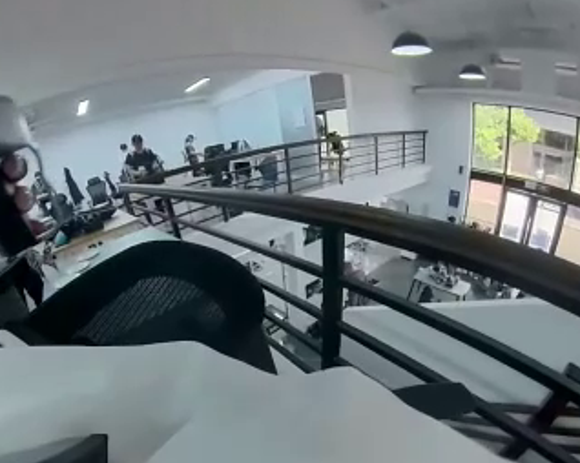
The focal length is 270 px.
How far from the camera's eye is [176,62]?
9.954 feet

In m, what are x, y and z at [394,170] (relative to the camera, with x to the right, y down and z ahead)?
(2.468, -1.483, 6.709)

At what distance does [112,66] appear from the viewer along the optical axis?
2.549 metres

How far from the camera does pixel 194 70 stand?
3.219 m

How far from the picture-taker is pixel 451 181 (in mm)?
7153

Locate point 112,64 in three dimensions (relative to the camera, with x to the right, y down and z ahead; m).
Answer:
(-1.786, -1.958, 2.547)

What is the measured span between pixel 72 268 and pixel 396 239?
1740 mm

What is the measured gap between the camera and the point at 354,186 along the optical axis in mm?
5760

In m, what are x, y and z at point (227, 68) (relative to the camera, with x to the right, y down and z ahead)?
(-0.728, -2.181, 3.501)

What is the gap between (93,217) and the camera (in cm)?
214.6

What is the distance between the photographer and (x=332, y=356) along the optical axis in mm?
1001

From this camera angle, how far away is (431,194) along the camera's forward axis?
7.581m

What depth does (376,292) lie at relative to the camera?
2.680 ft
